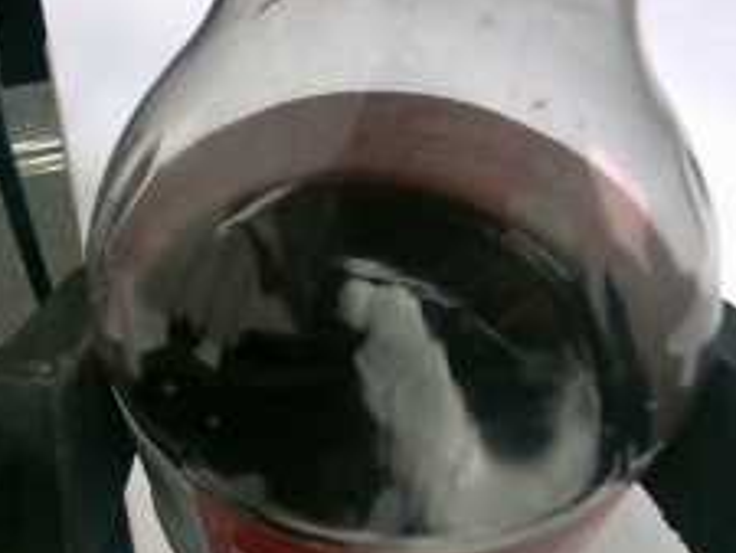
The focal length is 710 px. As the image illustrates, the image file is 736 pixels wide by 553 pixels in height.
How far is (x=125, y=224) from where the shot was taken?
0.066 meters

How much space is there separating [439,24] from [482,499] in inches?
1.52

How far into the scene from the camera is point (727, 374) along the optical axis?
76 millimetres

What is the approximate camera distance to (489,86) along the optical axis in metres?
0.056

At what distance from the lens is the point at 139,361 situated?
64 mm

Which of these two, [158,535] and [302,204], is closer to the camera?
[302,204]

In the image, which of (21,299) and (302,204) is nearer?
(302,204)

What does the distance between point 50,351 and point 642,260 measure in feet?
0.187

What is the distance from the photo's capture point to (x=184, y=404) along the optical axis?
0.062m

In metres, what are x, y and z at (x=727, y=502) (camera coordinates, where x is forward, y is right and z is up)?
(0.077, 0.036, -0.023)

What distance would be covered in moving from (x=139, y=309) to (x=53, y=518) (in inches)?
0.92

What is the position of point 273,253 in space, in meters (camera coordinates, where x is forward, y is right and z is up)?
(0.059, -0.008, 0.002)

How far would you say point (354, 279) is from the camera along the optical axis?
0.058 m

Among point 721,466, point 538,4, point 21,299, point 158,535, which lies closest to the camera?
point 538,4

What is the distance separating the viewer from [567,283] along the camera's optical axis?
0.197 ft

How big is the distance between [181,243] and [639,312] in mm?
41

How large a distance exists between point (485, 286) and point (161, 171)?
0.031m

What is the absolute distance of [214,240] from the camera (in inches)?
2.37

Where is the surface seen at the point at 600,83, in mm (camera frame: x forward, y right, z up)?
(59, 19, 16)

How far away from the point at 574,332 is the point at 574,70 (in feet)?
0.070

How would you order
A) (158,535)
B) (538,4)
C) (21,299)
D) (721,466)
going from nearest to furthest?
(538,4) < (721,466) < (158,535) < (21,299)

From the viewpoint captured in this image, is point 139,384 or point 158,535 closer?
point 139,384

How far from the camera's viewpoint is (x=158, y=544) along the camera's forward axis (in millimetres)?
193
